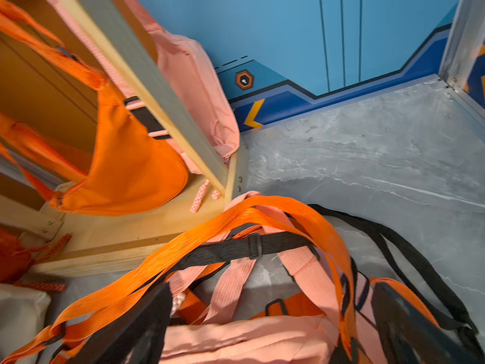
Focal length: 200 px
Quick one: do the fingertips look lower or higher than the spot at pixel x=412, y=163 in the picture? lower
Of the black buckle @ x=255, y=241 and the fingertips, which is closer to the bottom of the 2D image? the fingertips
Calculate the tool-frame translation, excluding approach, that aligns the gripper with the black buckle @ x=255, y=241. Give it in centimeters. left 2.5 cm / down 10.7 cm
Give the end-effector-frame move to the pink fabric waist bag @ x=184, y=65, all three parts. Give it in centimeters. left 16.2 cm / up 9.3 cm / forward 35.1 cm
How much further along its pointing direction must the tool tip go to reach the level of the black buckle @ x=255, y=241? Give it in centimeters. about 14.8 cm
